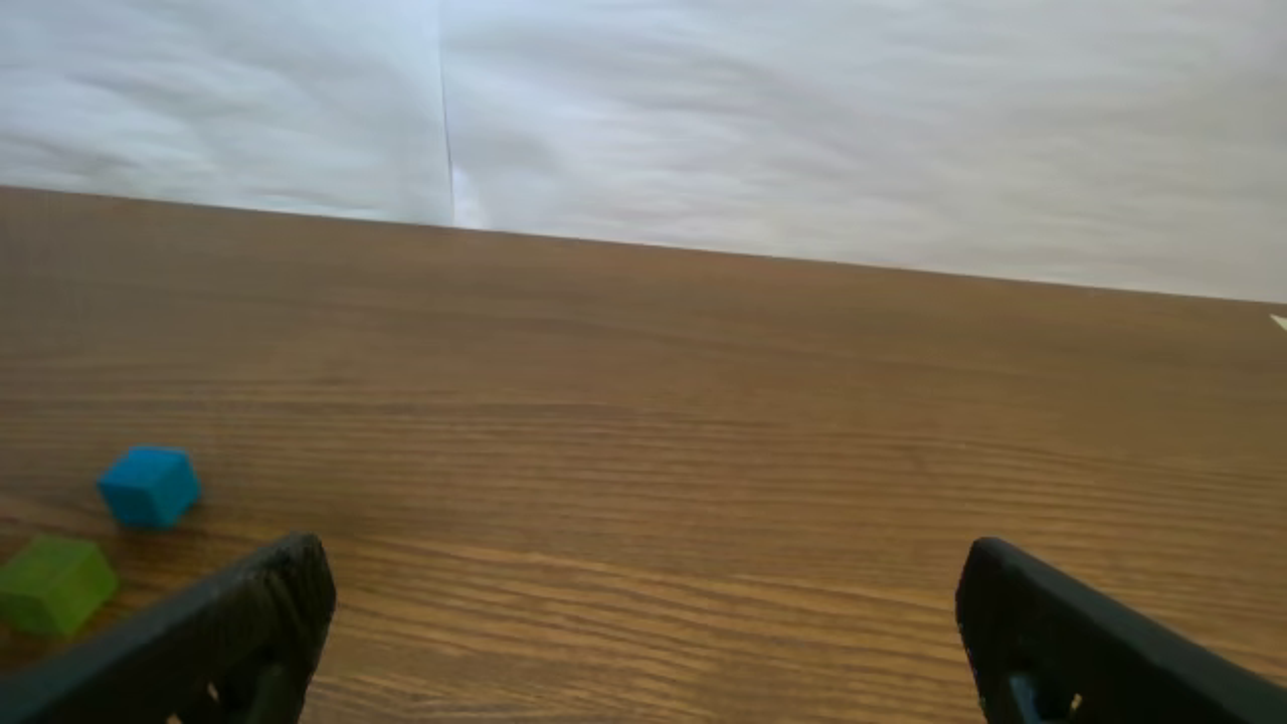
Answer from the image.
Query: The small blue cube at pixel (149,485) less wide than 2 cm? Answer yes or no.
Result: no
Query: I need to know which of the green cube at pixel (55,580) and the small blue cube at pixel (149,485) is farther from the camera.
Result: the small blue cube
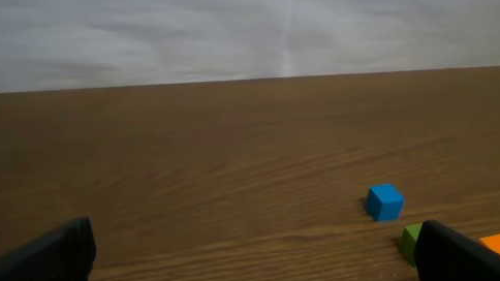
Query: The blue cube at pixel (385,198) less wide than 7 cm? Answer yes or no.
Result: yes
